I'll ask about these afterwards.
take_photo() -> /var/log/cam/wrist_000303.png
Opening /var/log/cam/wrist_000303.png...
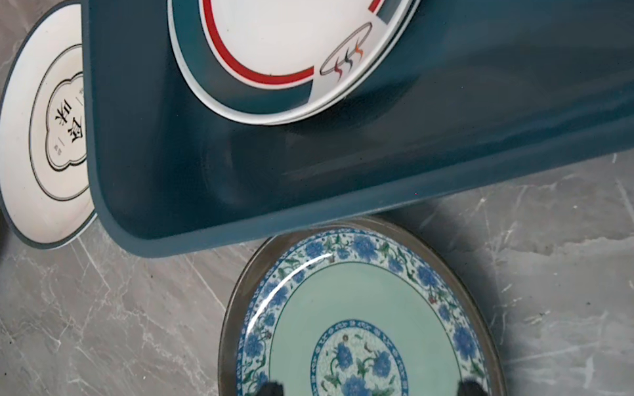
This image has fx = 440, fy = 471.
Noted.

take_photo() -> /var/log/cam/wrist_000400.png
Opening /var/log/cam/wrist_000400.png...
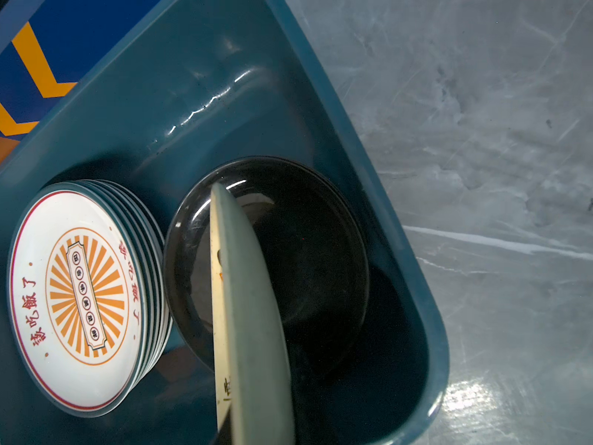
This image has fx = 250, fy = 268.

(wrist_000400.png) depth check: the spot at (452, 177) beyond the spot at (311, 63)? Yep
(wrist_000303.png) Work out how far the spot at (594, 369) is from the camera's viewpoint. 16.8 centimetres
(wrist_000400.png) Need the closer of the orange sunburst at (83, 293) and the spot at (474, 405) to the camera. The spot at (474, 405)
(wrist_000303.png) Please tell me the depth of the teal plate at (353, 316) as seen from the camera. 22.7 centimetres
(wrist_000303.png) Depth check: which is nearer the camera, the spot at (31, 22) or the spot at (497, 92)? The spot at (497, 92)
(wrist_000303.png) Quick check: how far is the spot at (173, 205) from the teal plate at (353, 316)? 10.8 centimetres
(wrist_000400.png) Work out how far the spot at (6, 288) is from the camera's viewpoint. 22.4 centimetres
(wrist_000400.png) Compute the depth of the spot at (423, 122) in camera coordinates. 17.4 centimetres
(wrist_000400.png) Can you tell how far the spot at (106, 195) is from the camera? 18.9 centimetres
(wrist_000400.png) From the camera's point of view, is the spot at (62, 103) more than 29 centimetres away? Nope
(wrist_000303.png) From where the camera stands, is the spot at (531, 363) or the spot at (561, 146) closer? The spot at (561, 146)
